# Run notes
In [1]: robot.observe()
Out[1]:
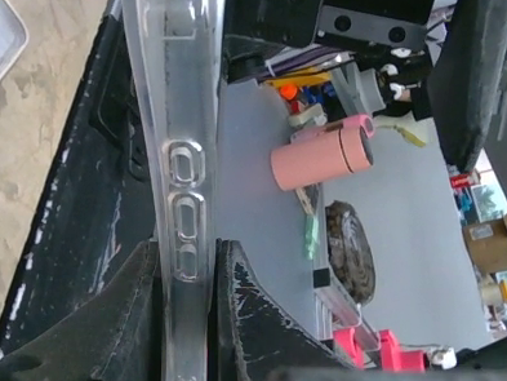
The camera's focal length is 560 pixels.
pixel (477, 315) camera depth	265 cm
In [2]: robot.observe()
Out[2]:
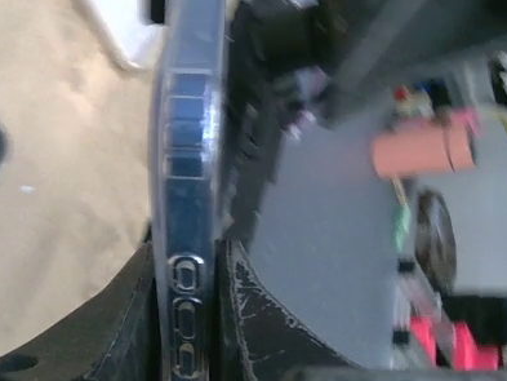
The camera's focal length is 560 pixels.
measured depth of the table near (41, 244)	31 cm
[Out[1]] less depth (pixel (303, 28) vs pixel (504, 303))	Pixel (303, 28)
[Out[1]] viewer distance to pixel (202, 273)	10 cm
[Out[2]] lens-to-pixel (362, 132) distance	81 cm
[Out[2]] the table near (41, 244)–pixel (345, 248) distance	46 cm
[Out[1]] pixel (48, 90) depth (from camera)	40 cm
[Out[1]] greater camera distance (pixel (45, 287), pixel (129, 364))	Pixel (45, 287)
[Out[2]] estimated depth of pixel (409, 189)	95 cm
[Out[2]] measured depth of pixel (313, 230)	62 cm
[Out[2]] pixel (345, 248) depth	70 cm
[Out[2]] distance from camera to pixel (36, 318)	30 cm
